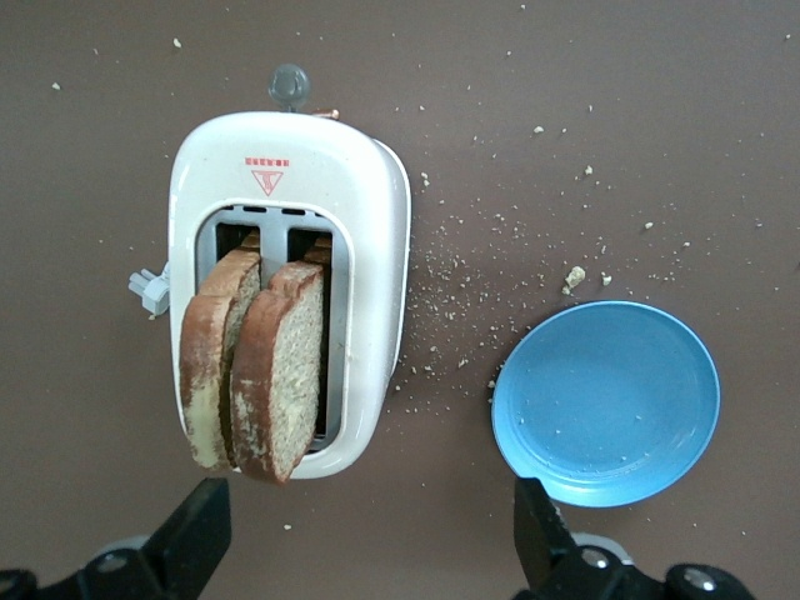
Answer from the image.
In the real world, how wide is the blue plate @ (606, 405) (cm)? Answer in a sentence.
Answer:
The blue plate @ (606, 405) has a width of 19.6 centimeters.
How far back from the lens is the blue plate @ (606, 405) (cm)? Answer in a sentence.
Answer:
The blue plate @ (606, 405) sits 44.7 centimeters from the camera.
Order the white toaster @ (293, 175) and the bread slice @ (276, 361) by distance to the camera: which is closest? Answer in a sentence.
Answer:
Of the white toaster @ (293, 175) and the bread slice @ (276, 361), the lower depth value goes to the bread slice.
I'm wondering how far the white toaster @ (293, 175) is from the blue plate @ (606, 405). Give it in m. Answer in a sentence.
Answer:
A straight line from the blue plate @ (606, 405) to the white toaster @ (293, 175) would be 0.350 meters long.
